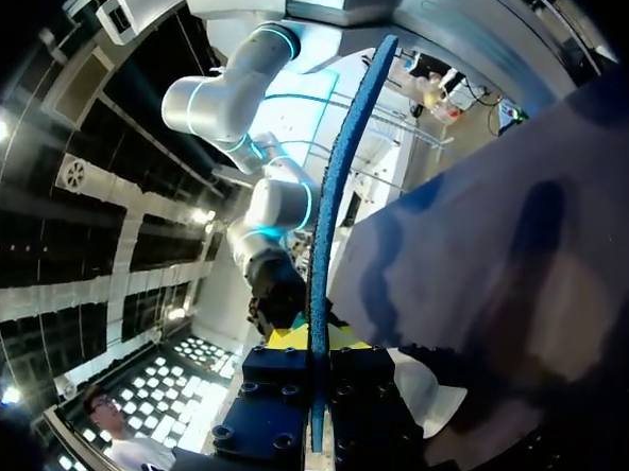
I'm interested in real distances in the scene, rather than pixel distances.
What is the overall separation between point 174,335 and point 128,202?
5205 millimetres

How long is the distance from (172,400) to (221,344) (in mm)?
2805

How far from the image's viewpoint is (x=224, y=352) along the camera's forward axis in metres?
6.54

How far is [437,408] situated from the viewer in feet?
0.48

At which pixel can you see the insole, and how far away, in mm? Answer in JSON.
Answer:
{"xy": [330, 212], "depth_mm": 78}

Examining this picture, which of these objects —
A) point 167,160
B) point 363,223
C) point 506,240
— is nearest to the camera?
point 506,240

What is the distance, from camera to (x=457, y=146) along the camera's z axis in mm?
1570

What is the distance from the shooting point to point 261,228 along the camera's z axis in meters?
0.44

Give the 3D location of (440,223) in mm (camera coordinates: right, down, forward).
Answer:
(207, -21, 329)

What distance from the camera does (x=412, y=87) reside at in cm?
209.1

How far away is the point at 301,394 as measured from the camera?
64 mm

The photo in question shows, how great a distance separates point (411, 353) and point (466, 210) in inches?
8.34

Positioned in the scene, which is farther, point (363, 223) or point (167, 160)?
point (167, 160)

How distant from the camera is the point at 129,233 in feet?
11.81

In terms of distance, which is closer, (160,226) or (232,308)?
(160,226)

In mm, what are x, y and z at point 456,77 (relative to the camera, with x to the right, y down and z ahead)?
(1174, -1333, 1246)

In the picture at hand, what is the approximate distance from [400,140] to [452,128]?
3.588ft

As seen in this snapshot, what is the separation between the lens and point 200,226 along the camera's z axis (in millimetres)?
6334
